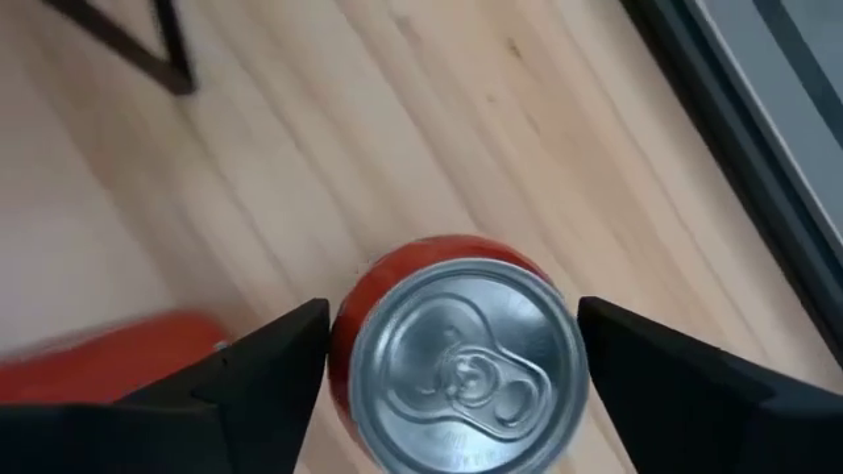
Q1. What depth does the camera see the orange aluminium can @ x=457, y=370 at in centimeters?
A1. 9.2

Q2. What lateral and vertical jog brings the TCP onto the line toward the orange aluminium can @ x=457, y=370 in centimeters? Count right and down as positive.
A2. (-0.2, 0.3)

